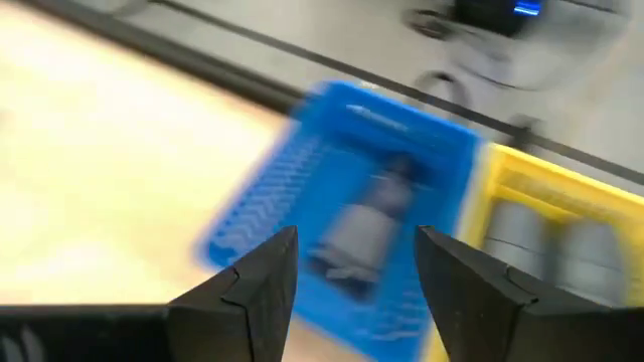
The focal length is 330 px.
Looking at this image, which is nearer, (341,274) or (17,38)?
(341,274)

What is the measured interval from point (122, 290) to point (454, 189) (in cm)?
21.7

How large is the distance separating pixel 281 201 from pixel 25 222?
0.173 meters

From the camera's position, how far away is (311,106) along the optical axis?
0.710ft

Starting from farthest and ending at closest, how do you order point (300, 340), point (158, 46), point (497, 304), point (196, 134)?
point (158, 46) → point (196, 134) → point (300, 340) → point (497, 304)

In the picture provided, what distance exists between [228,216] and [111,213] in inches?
4.34

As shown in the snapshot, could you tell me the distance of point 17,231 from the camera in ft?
0.703

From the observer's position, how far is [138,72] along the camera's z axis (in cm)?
30.7

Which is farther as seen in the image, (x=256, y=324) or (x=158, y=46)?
(x=158, y=46)

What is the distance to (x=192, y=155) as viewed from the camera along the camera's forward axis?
25.8 cm

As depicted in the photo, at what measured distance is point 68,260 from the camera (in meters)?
0.206

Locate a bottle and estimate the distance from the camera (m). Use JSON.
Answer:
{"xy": [359, 233], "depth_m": 0.211}

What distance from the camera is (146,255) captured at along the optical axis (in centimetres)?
21.1

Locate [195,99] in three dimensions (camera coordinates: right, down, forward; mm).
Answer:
(-116, -76, 293)

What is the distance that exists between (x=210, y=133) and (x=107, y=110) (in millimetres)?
95

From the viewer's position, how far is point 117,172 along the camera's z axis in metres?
0.245

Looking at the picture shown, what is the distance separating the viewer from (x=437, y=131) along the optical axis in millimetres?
221

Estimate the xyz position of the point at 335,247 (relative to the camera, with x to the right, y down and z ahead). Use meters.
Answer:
(0.007, 0.041, 0.208)
